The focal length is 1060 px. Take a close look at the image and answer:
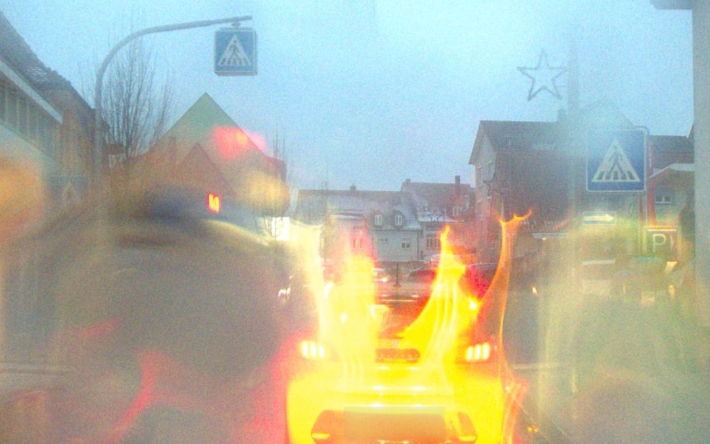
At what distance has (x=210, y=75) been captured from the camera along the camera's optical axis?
65.2 feet

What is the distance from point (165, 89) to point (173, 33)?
100cm

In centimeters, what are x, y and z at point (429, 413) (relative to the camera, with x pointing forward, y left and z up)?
(753, -53, -130)

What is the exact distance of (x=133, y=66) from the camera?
24.7 m

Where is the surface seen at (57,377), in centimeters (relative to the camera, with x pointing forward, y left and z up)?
(1649, 457, -228)

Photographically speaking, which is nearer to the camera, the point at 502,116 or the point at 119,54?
the point at 502,116

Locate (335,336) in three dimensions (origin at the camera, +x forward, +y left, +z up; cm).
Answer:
(768, 14, -79)

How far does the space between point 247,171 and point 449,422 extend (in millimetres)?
70516

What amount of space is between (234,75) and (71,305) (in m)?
15.8

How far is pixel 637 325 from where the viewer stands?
79.2 ft

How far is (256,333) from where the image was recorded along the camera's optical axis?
3727 centimetres

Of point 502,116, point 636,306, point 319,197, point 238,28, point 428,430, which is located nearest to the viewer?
point 428,430

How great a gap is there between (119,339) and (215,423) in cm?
1285

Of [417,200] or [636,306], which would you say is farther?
[636,306]

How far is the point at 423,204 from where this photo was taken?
7.65 m

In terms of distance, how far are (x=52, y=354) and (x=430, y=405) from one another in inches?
540

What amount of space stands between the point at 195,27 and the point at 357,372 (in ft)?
44.1

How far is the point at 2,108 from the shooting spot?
3256 cm

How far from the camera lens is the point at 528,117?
44.0ft

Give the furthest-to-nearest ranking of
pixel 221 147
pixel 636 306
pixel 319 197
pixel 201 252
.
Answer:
pixel 221 147 → pixel 319 197 → pixel 201 252 → pixel 636 306

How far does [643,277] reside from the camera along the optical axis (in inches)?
947

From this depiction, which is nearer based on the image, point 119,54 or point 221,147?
point 119,54

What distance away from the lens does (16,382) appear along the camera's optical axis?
1589 cm
